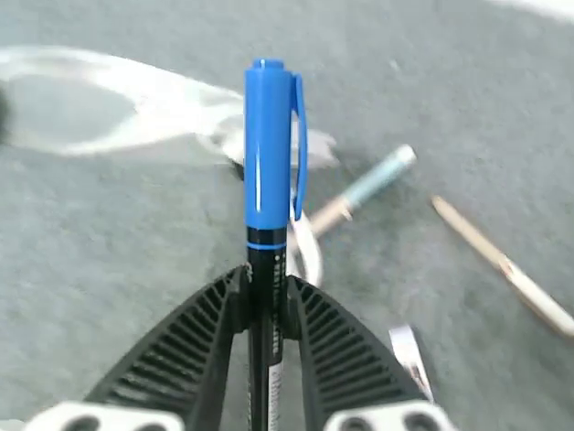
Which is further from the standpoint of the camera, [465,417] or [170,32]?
[170,32]

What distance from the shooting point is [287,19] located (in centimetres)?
44.8

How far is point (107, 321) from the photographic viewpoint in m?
0.34

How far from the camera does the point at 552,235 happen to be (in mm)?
299

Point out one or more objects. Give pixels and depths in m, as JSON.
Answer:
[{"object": "blue pen", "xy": [269, 154], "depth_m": 0.118}, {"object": "tan pencil", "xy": [501, 268], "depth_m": 0.297}, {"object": "teal-tipped pen", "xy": [372, 184], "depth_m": 0.338}]

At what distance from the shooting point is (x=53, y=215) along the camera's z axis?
15.33 inches

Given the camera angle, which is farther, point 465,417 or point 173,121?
point 173,121

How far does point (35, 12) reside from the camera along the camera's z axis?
0.52m

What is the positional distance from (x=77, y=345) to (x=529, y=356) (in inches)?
13.37

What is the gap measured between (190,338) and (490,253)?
0.27 meters

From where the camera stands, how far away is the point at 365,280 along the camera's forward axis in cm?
31.2

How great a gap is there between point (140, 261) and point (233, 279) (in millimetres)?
257

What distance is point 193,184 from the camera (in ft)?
1.24

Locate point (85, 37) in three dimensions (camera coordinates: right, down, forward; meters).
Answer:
(-0.233, -0.205, 0.484)

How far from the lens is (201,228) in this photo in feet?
1.17

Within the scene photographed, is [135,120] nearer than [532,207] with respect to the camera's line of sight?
No

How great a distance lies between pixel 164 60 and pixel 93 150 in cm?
12.5

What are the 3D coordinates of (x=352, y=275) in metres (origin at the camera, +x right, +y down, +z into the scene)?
(0.050, 0.046, 0.315)
